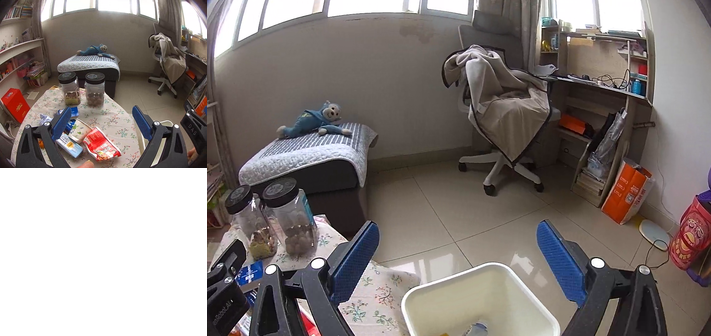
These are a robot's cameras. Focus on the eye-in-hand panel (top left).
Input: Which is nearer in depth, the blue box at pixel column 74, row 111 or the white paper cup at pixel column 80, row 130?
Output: white paper cup
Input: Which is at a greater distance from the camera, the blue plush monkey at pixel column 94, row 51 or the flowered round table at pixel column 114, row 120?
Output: blue plush monkey
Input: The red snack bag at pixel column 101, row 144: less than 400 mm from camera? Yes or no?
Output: Yes.
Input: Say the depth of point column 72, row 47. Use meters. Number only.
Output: 1.068
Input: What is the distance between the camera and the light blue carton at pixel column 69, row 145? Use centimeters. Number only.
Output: 19.8
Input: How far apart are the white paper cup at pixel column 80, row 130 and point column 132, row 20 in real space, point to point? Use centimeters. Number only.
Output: 136.7
